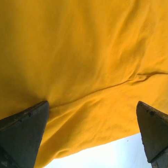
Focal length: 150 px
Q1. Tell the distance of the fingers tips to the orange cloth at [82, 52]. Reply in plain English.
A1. Straight-line range from the fingertips to the orange cloth at [82, 52]: 5.3 centimeters.

